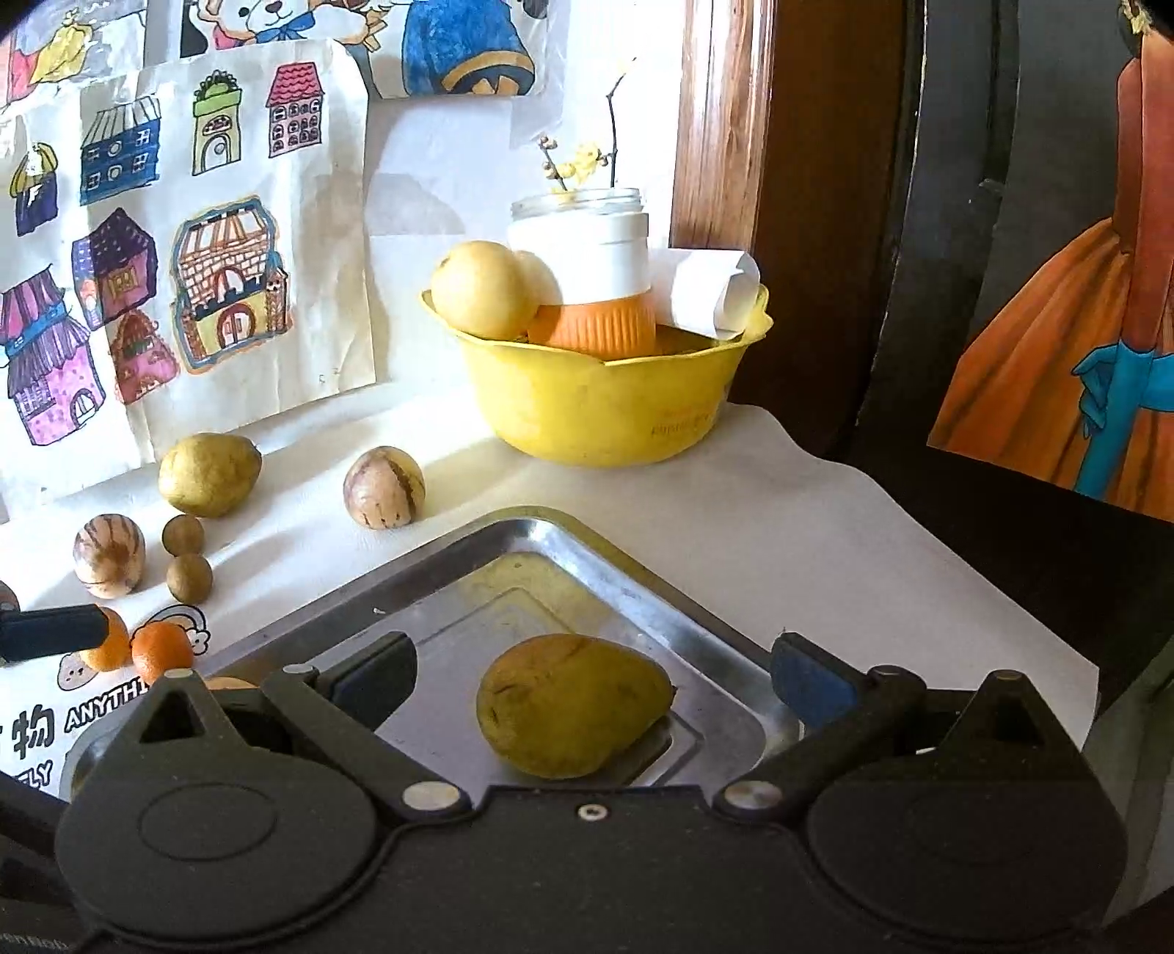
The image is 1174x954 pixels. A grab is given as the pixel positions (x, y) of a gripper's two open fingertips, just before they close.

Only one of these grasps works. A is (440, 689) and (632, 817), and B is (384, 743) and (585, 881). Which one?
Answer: A

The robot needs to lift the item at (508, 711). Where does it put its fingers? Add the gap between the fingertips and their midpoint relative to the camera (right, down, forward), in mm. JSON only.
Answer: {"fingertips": [[477, 774], [688, 680]], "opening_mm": 87, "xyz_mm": [-2, 80, 186]}

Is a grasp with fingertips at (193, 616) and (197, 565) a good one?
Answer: Yes

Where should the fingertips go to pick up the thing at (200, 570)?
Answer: [[164, 616], [226, 561]]

